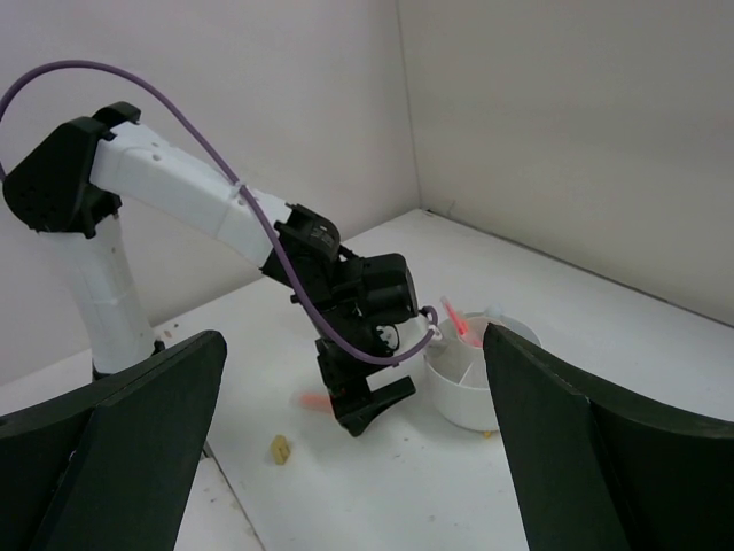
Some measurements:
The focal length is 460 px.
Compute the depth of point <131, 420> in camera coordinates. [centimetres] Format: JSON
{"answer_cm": 9.2}

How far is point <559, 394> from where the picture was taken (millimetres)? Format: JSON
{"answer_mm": 90}

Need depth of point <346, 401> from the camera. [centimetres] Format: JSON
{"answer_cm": 53.2}

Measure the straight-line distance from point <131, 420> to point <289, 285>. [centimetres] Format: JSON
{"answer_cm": 36.9}

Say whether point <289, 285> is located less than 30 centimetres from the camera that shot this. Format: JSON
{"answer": false}

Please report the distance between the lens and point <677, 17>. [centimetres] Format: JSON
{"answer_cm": 58.9}

